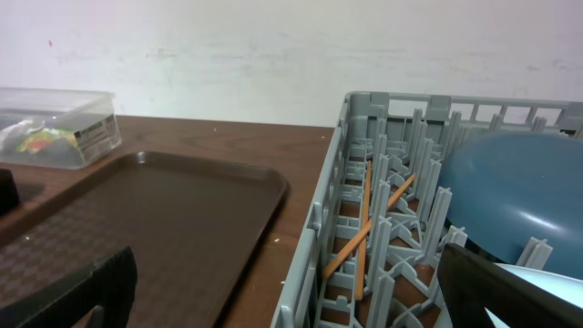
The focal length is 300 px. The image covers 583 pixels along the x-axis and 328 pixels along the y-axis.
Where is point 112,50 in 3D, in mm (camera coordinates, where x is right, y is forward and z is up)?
(-388, 644, 247)

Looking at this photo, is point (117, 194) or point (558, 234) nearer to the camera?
point (558, 234)

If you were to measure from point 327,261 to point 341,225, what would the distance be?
0.067 m

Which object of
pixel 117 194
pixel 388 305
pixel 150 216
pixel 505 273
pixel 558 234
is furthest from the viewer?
pixel 117 194

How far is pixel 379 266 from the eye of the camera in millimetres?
250

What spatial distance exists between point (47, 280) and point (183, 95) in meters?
0.451

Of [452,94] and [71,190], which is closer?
[71,190]

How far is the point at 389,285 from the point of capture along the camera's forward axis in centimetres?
18.5

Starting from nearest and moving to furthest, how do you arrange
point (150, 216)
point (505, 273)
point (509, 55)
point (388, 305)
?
1. point (505, 273)
2. point (388, 305)
3. point (150, 216)
4. point (509, 55)

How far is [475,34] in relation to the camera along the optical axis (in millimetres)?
492

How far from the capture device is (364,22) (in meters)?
0.519

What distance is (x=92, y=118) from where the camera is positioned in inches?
19.40

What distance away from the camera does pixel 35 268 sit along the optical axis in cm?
31.2

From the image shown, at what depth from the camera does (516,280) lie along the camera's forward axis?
68mm

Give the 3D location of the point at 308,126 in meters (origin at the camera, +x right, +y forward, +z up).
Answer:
(0.041, 0.627, 0.077)

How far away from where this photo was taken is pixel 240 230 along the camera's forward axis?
1.169 feet

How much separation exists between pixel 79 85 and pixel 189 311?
0.683m

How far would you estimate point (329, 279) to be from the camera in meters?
0.269

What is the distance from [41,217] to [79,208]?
4.3 centimetres

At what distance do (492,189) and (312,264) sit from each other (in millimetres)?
184

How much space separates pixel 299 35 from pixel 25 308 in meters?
0.563

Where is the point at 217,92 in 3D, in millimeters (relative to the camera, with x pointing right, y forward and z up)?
(-154, 638, 152)

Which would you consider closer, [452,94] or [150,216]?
[150,216]
